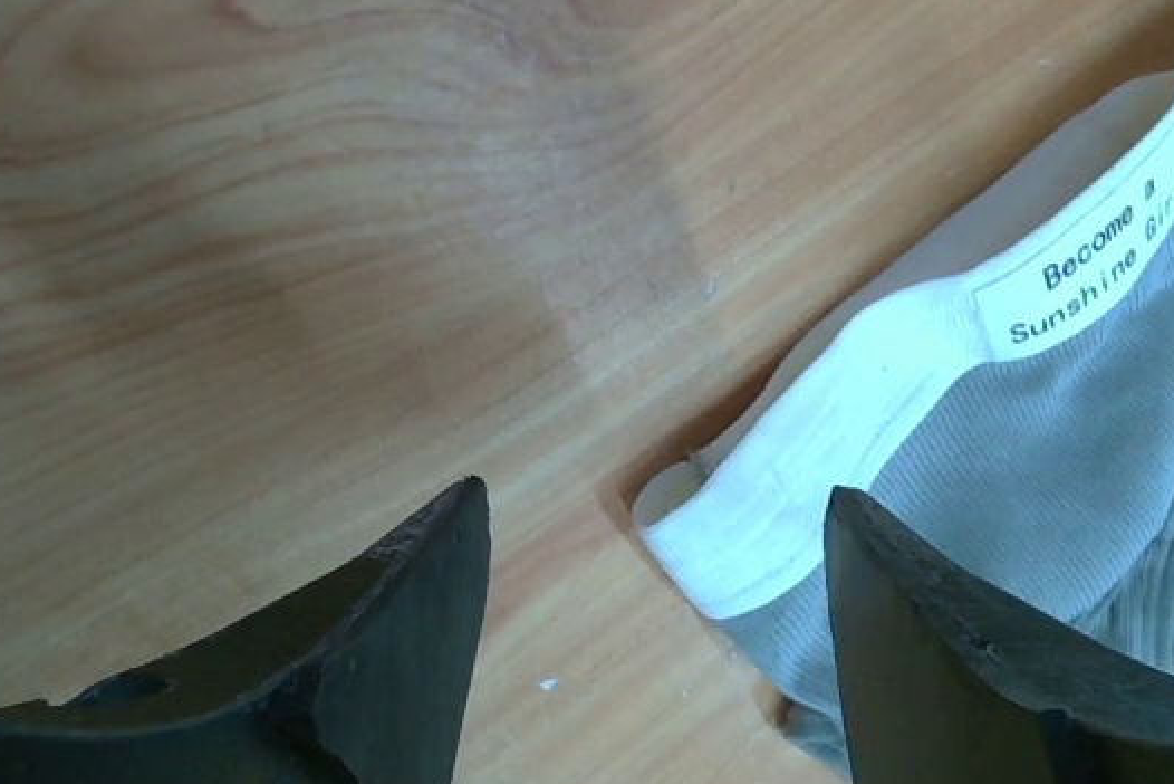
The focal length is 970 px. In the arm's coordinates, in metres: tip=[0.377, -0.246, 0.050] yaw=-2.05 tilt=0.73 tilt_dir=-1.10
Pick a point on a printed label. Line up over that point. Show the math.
Printed label: pixel (1045, 302)
Spot straight below the gripper: (559, 424)
Offset right in the picture ≈ 0.104 m
Offset up in the picture ≈ 0.018 m
Picture right, in the arm's axes = (cos(yaw), sin(yaw)) = (cos(-2.05), sin(-2.05)) = (-0.461, -0.887)
Picture up, in the arm's axes = (-sin(yaw), cos(yaw)) = (0.887, -0.461)
Move = offset right × picture right + offset up × picture up = 0.104 × (-0.461, -0.887) + 0.018 × (0.887, -0.461) = (-0.032, -0.101) m
Goal = tip + move = (0.377, -0.246) + (-0.032, -0.101) = (0.345, -0.347) m
Distance to move = √((-0.032)² + (-0.101)²) = 0.106 m
Lined up already (within 0.02 m)? 0.106 ≥ 0.02, so no
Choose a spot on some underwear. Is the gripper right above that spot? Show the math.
Underwear: pixel (1076, 387)
Spot straight below the gripper: (559, 424)
Offset right in the picture ≈ 0.129 m
Offset up in the picture ≈ -0.007 m (measured in the arm's xy plane; from this camera angle, the point appears above the landing spot)
Picture right, in the arm's axes = (cos(yaw), sin(yaw)) = (cos(-2.05), sin(-2.05)) = (-0.461, -0.887)
Picture up, in the arm's axes = (-sin(yaw), cos(yaw)) = (0.887, -0.461)
Move = offset right × picture right + offset up × picture up = 0.129 × (-0.461, -0.887) + (-0.007) × (0.887, -0.461) = (-0.066, -0.111) m
Goal = tip + move = (0.377, -0.246) + (-0.066, -0.111) = (0.311, -0.357) m
Distance to move = √((-0.066)² + (-0.111)²) = 0.129 m
Lined up (within 0.02 m)? 0.129 ≥ 0.02, so no
